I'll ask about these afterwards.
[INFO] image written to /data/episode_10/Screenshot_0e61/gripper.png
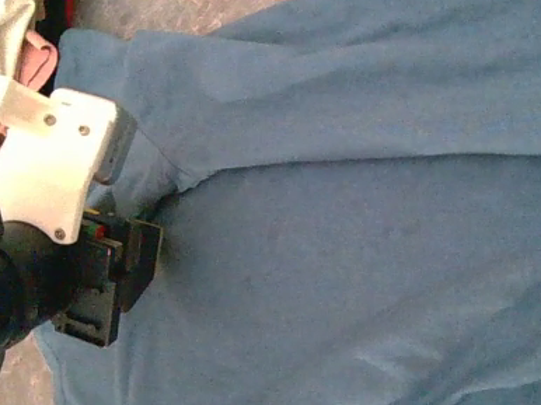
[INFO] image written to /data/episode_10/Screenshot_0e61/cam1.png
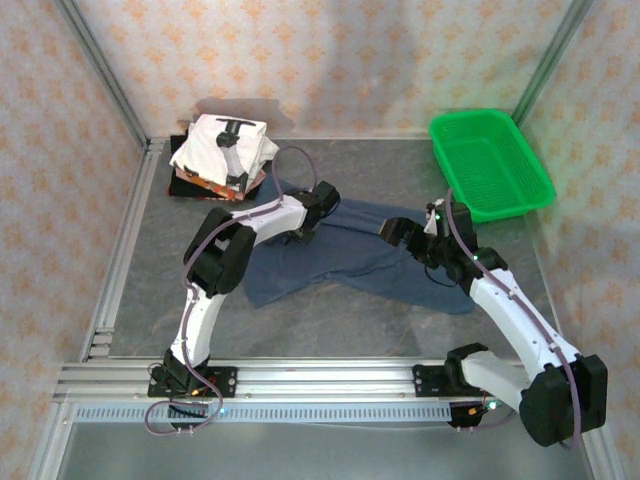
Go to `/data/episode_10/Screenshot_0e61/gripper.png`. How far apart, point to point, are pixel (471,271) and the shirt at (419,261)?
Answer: 26 millimetres
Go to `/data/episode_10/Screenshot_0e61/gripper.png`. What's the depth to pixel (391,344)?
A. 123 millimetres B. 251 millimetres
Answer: B
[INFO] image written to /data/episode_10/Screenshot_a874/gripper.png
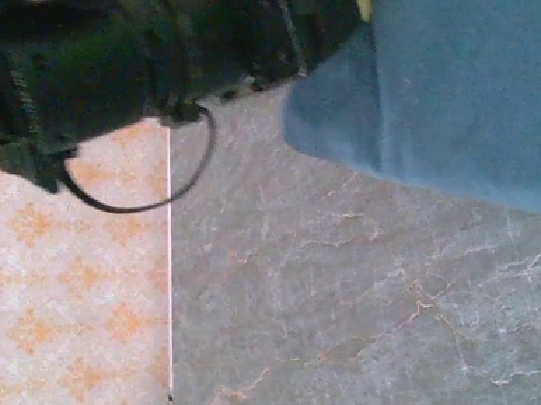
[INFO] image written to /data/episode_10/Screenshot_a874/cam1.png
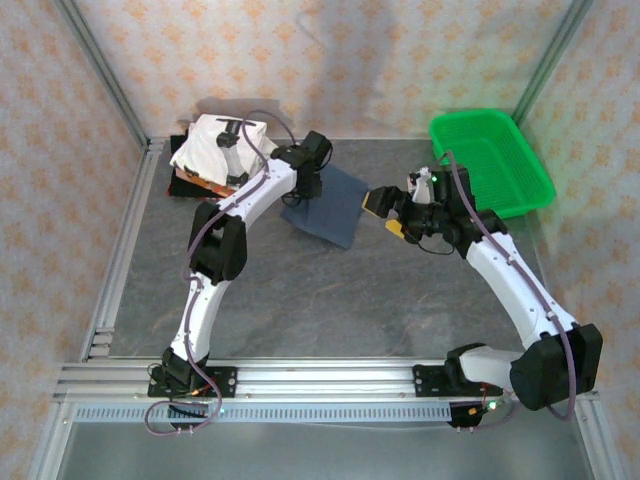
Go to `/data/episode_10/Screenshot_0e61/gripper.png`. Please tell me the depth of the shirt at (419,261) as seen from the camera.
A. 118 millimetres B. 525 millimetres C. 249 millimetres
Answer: C
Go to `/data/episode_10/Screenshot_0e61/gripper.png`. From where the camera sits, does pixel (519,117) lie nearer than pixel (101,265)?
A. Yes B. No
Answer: A
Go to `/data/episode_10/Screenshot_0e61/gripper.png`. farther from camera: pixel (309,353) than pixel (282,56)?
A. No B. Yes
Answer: A
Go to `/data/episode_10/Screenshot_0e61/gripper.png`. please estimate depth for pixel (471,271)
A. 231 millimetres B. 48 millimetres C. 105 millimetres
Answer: A
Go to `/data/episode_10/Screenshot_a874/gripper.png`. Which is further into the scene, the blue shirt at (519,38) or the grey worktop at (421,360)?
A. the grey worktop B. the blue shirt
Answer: A
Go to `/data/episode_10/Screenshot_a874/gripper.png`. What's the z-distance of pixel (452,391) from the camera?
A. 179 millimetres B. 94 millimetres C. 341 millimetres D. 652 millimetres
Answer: C
